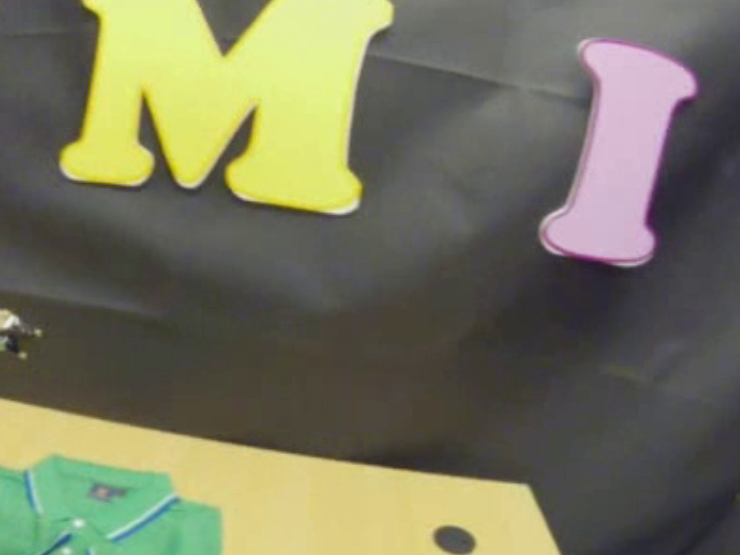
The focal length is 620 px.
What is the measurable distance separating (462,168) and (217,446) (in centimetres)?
50.2

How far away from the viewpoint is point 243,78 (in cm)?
64.0

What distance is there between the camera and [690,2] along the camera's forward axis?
25.31 inches

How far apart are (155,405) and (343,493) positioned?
277 millimetres

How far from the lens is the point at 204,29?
0.625m

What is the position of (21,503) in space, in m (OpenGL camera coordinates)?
(-0.366, -0.265, -0.522)

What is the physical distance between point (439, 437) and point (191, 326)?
363mm

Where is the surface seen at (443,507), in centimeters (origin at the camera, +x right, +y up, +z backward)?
(10.2, -32.3, -71.5)

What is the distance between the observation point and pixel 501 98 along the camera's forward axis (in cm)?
66.2

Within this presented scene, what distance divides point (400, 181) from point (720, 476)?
27.69 inches

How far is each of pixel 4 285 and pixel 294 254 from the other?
37.1 cm

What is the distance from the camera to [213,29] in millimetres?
626

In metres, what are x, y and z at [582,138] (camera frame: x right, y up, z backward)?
(0.253, 0.191, -0.672)

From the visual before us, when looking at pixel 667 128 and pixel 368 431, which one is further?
pixel 368 431

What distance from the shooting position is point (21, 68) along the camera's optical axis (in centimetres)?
61.2

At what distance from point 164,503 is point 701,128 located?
0.827 meters

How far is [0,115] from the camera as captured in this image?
2.033 feet

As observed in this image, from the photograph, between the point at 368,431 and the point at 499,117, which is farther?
the point at 368,431

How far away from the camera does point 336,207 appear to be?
2.229 feet

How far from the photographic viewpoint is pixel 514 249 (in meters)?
0.697

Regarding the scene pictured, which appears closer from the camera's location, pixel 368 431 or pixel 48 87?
pixel 48 87
